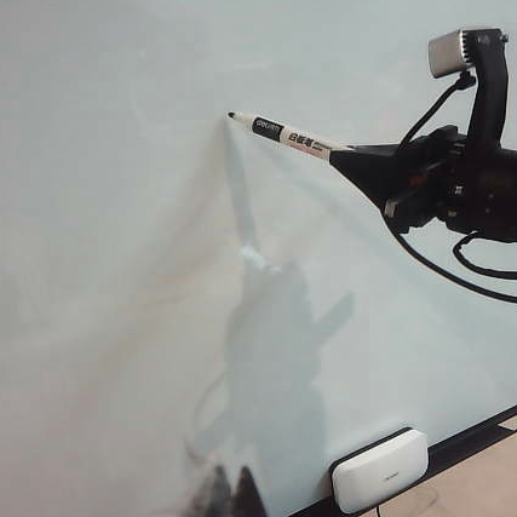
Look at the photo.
### Along the gripper's axis, how far is the pen at pixel (292, 137) ahead of the jaws? I need it in centimetres. Answer in a sentence.
In the gripper's forward direction, the gap from the tips to the pen at pixel (292, 137) measures 37.0 centimetres.

### If I wanted my jaws lined up with the pen at pixel (292, 137), how far would I slide sideways? I need it in centimetres. Answer in a sentence.
The lateral offset of the pen at pixel (292, 137) from the gripper fingertips is 1.3 centimetres to the right.

